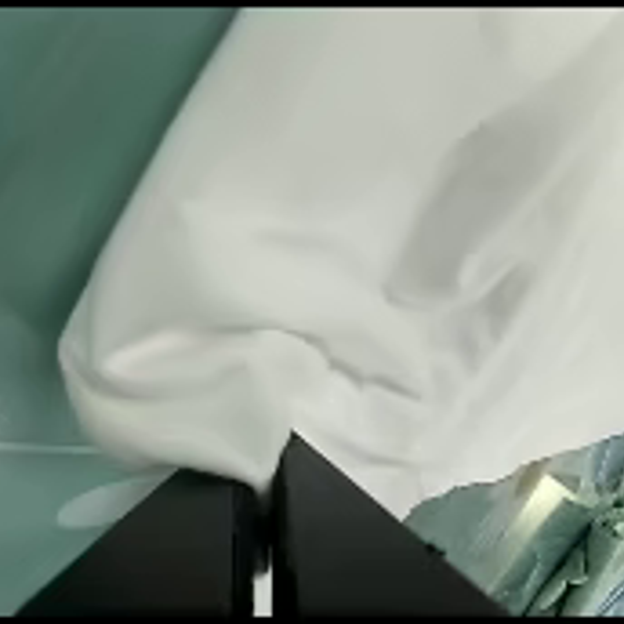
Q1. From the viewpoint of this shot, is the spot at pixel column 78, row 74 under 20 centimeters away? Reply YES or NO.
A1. YES

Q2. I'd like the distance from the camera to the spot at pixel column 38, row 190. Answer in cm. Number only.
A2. 14.3

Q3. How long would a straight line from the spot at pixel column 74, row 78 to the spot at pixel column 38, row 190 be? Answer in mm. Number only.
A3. 19

